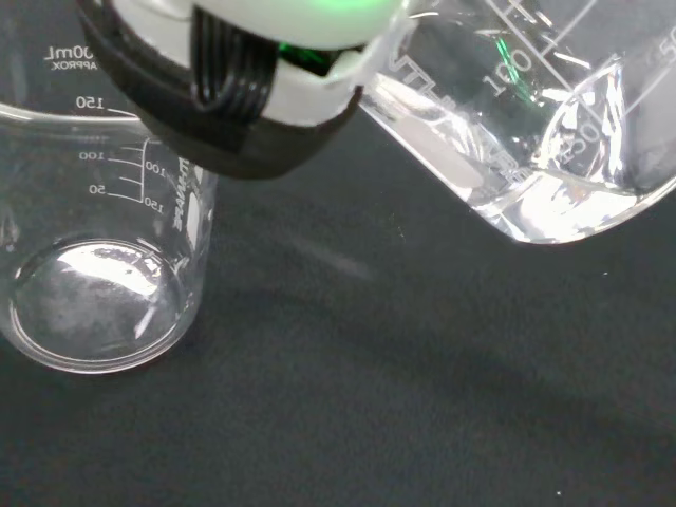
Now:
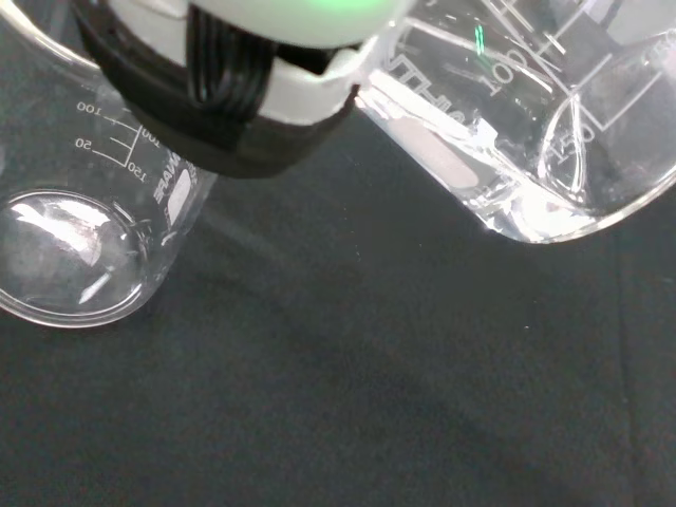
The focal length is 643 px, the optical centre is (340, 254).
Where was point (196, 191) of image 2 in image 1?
[203, 211]
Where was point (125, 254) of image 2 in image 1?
[161, 286]
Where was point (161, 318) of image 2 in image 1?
[204, 344]
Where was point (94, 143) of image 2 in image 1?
[107, 186]
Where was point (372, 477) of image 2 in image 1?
[450, 468]
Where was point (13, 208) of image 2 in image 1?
[44, 266]
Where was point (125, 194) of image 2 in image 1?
[145, 229]
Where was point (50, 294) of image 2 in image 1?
[92, 342]
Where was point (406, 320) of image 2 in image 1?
[463, 295]
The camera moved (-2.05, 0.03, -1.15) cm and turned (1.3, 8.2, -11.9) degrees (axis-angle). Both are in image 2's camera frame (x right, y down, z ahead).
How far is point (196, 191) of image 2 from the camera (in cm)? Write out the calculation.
Same point in image 1: (203, 211)
Lens distortion: small
With the camera's turn undone = (203, 211) rotated by (-1.3, -8.2, 11.9) degrees = (115, 186)
Shift in x = 115 - 196 = -81 px
Pixels from centre = 115 - 340 = -225 px
Depth = (focal length * move right - pixels from centre * move ahead) / shift = (643 * (-2.05) - (-225) * (-1.15)) / (-81) = (-1318.15 - 258.75) / (-81) = -1576.9 / (-81) = 19.5 cm
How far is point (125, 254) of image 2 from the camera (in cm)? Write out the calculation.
Same point in image 1: (161, 286)
Lens distortion: small
With the camera's turn undone = (161, 286) rotated by (-1.3, -8.2, 11.9) degrees = (53, 253)
Shift in x = 53 - 125 = -72 px
Pixels from centre = 53 - 340 = -287 px
Depth = (focal length * move right - pixels from centre * move ahead) / shift = (643 * (-2.05) - (-287) * (-1.15)) / (-72) = (-1318.15 - 330.05) / (-72) = -1648.2 / (-72) = 22.9 cm
